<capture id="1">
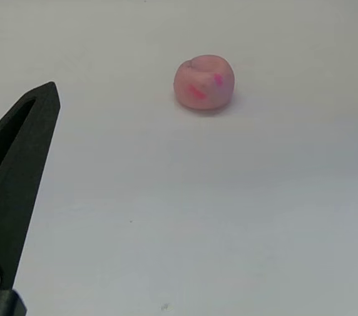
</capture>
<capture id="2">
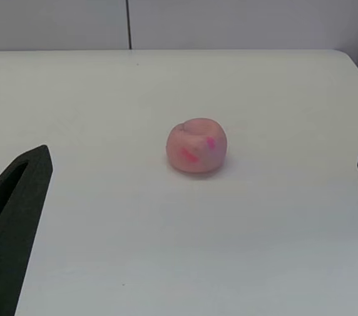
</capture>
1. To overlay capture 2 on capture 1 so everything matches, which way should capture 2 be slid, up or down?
Up
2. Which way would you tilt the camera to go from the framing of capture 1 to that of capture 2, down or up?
Up
